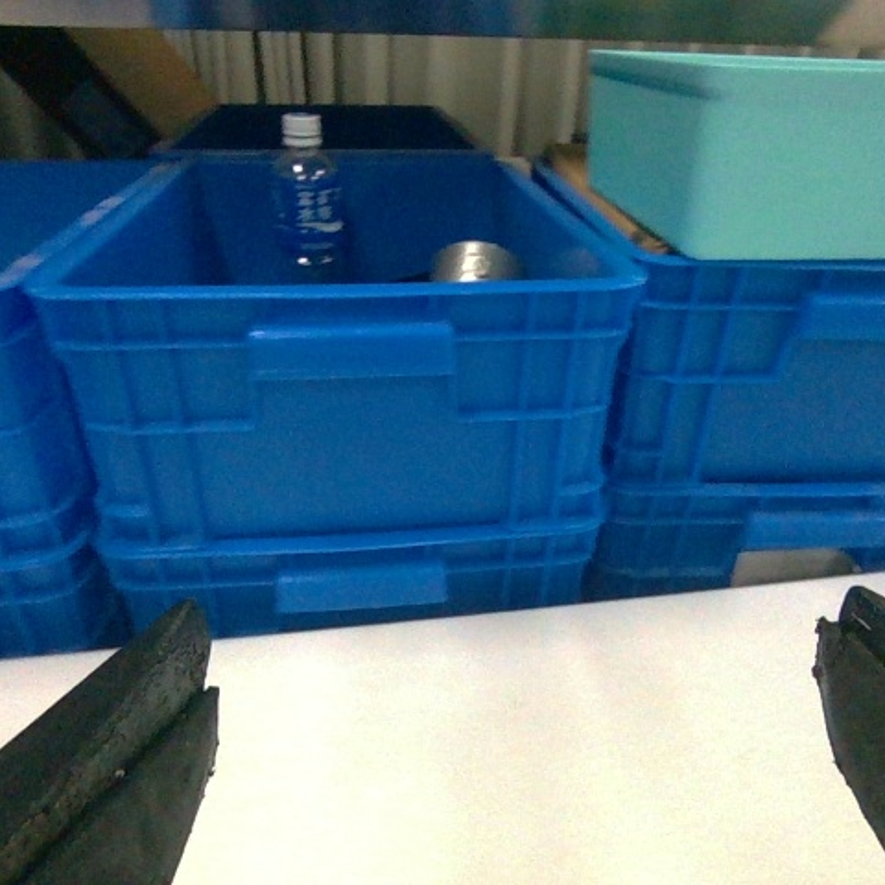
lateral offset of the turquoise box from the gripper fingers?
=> right 7.2 inches
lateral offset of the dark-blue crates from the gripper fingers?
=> left 2.5 inches
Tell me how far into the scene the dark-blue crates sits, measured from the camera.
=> 15.9 inches
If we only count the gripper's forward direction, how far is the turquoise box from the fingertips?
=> 13.8 inches
